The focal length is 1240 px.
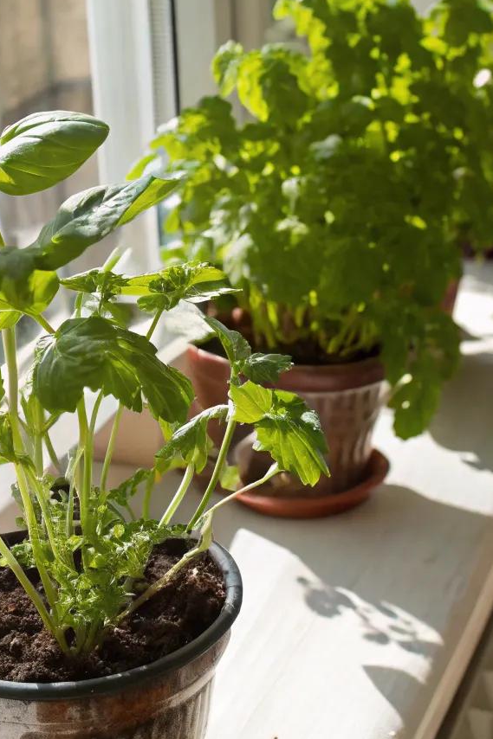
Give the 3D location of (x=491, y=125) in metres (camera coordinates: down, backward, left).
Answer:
(-0.22, -1.09, -0.22)

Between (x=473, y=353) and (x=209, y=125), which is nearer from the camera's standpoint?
(x=209, y=125)

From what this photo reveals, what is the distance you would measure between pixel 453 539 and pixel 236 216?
318 millimetres

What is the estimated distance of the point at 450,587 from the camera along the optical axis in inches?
37.3

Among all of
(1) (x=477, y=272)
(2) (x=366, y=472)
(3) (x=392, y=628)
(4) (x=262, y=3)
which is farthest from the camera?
(1) (x=477, y=272)

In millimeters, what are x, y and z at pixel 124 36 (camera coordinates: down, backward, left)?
(-308, -1134, 113)

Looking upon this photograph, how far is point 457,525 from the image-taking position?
103 cm

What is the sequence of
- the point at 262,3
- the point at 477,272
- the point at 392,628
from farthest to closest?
the point at 477,272, the point at 262,3, the point at 392,628

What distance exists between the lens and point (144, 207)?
22.5 inches

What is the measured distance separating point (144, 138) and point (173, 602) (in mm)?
594

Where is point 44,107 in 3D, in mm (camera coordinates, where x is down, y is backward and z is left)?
(-222, -1043, 171)

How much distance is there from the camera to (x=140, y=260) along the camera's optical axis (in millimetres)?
1209

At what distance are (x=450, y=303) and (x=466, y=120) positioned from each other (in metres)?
0.27

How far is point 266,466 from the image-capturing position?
1017mm

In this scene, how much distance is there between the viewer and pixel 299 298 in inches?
36.5

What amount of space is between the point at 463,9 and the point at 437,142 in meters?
0.13

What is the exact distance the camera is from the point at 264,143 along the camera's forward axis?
98 centimetres

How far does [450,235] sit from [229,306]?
0.86 ft

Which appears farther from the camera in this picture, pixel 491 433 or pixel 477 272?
pixel 477 272

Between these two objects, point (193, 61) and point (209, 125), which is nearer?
point (209, 125)

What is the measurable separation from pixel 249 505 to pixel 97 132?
561 mm

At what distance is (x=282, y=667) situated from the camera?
86 cm

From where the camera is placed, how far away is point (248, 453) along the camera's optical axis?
1.01 m
